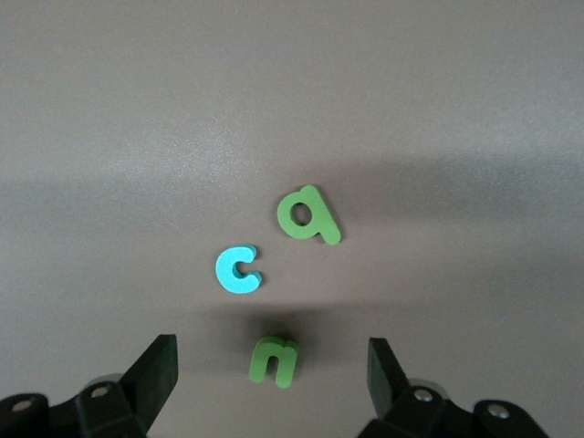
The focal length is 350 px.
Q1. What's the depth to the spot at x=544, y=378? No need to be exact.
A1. 19 centimetres

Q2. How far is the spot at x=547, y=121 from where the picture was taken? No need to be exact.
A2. 17 centimetres

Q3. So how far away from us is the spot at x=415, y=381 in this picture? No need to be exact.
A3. 19 centimetres

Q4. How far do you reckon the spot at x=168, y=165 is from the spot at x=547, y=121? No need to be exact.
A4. 19 centimetres

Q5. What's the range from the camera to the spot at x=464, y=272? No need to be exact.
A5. 18 centimetres

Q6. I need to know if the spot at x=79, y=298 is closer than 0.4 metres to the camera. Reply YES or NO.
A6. YES

